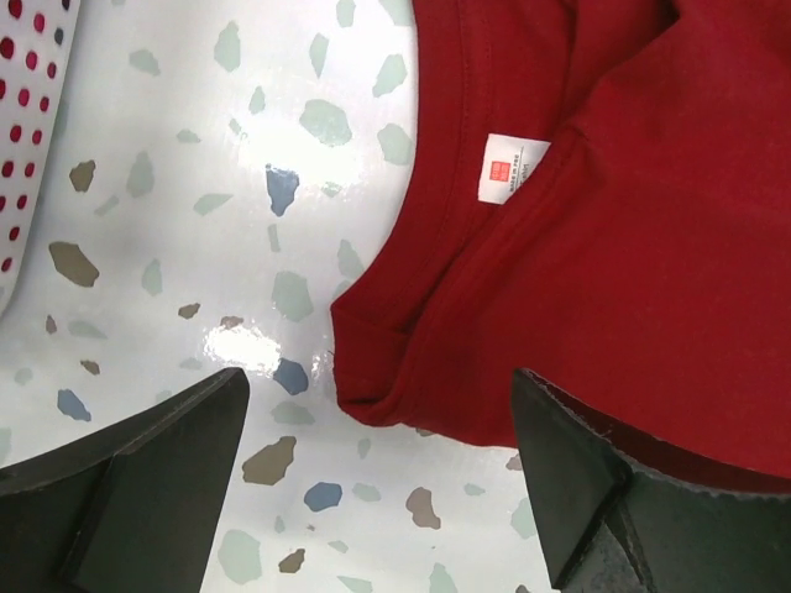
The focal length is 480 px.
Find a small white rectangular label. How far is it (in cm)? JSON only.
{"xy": [512, 159], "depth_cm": 17.9}
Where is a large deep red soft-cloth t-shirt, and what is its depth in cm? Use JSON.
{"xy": [627, 278], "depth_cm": 18.1}
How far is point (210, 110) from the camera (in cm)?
17.6
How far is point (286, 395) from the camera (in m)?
0.189
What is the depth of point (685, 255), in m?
0.180
